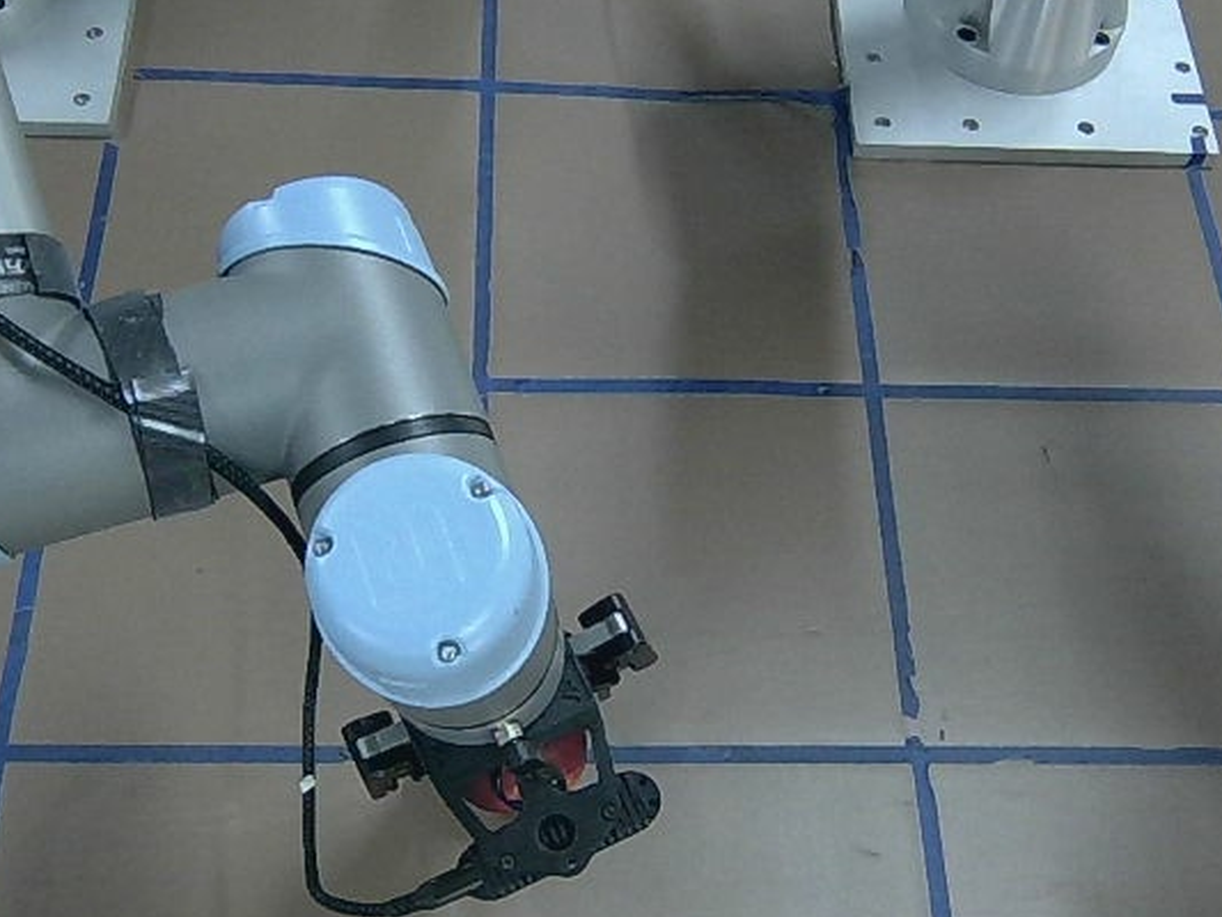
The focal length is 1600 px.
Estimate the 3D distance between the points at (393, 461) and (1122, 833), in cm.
51.3
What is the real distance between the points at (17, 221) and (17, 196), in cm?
1.0
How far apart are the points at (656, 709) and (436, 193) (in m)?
0.383
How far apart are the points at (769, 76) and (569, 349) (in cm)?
26.8
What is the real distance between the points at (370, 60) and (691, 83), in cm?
22.1
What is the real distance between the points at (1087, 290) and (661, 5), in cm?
36.1
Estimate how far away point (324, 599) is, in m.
0.506
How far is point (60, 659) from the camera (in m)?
0.867
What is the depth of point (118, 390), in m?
0.530
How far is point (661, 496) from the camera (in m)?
0.938
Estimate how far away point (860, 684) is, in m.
0.882
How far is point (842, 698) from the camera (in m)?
0.876
